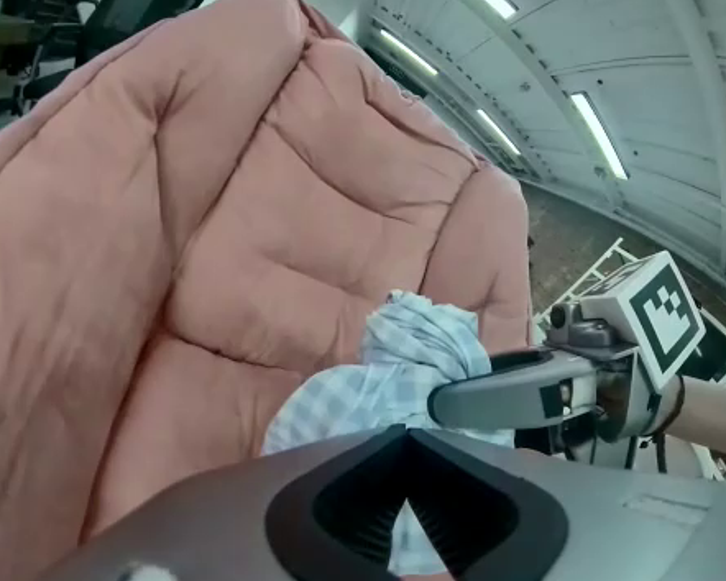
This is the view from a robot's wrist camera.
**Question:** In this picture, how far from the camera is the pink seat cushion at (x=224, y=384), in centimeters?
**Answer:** 26.7

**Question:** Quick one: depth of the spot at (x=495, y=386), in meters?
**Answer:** 0.118

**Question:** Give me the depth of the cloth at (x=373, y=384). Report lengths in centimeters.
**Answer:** 14.6

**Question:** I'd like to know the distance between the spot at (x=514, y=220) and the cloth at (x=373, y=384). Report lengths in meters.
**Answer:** 0.446

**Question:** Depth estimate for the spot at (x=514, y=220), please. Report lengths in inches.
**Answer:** 16.6

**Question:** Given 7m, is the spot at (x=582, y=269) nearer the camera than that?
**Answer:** Yes

